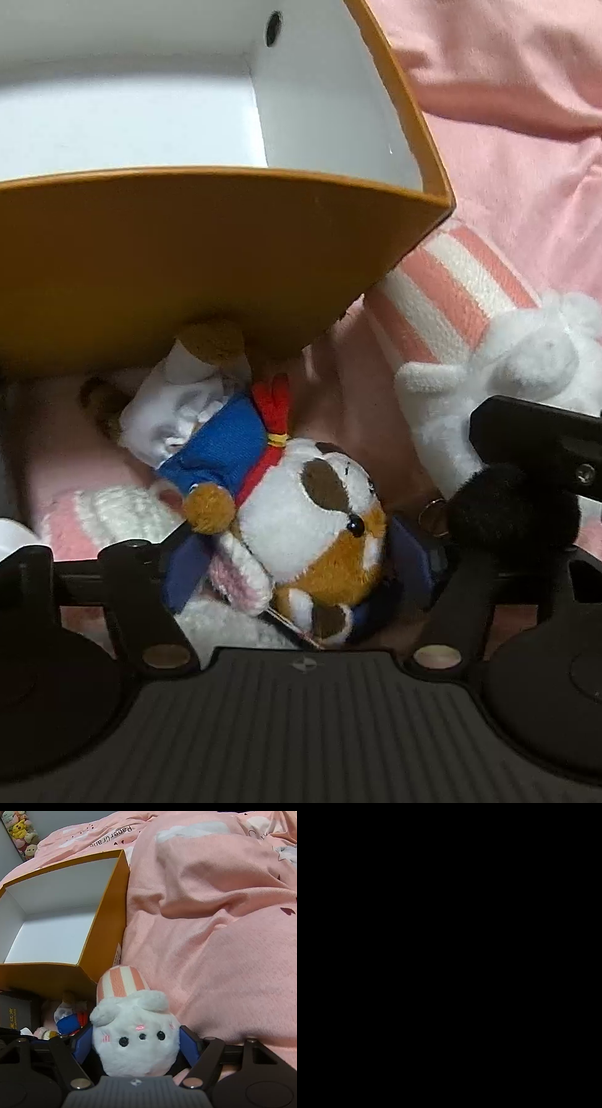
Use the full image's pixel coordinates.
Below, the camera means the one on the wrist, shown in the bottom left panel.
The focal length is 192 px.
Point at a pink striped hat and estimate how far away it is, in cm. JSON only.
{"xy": [118, 982], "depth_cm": 14.8}
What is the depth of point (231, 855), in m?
0.142
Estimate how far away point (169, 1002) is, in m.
0.167
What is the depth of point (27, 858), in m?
1.476
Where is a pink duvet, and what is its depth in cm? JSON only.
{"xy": [230, 933], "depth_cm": 14.1}
